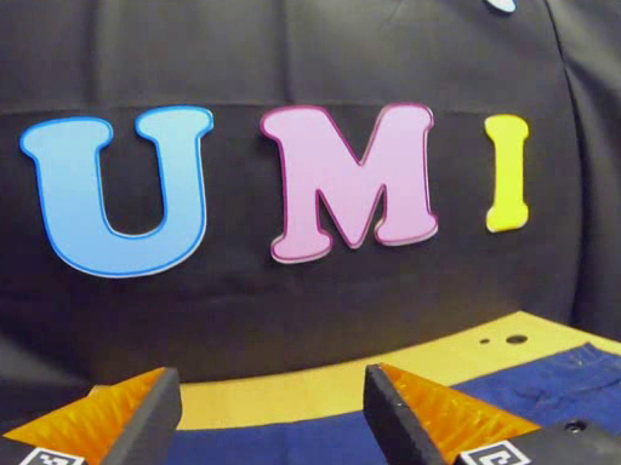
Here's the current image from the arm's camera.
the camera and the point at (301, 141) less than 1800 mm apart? Yep.
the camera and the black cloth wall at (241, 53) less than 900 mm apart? Yep.
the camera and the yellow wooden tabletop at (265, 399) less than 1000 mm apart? Yep.
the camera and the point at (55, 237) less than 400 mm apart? Nope.
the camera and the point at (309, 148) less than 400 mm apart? Nope.
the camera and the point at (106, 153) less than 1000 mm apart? Yep.
